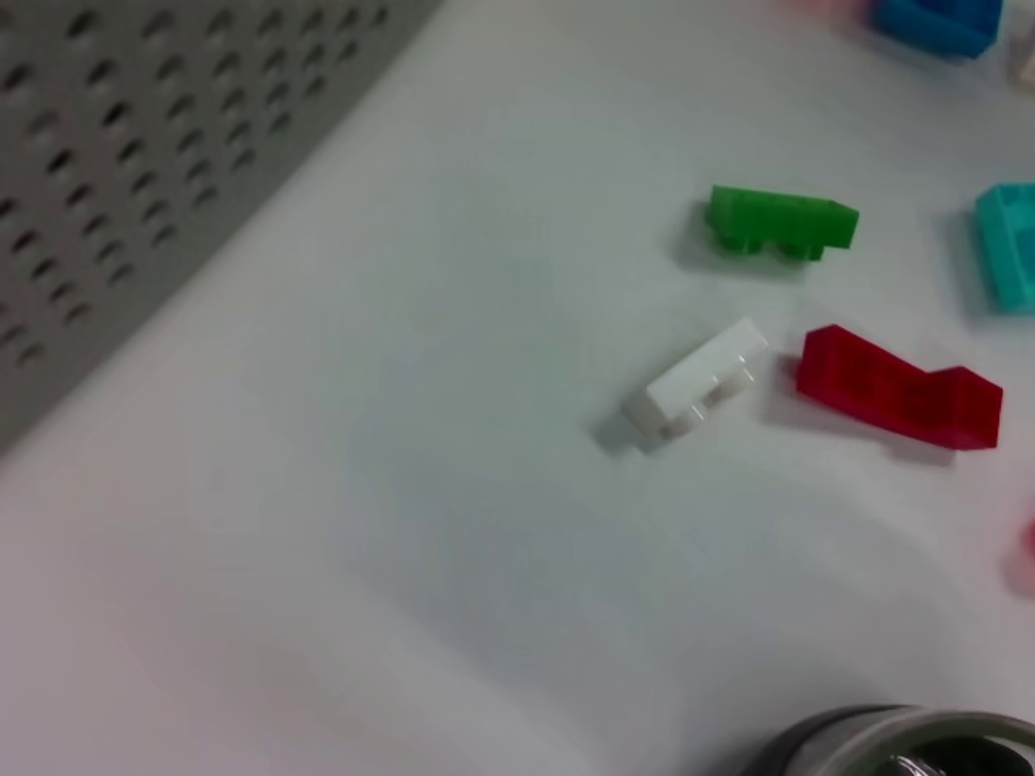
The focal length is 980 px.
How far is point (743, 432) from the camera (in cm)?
23.3
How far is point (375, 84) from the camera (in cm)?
23.9
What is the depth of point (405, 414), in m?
0.219
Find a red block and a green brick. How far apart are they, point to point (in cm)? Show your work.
Red block: pixel (946, 408), depth ≈ 23.2 cm
Green brick: pixel (749, 219), depth ≈ 23.2 cm
Difference across the image ≈ 6.4 cm
Depth difference = 23.2 - 23.2 = 0.0 cm
Straight-line distance = sqrt(difference across the image^2 + depth difference^2) = sqrt(6.4^2 + 0.0^2) = 6.4 cm
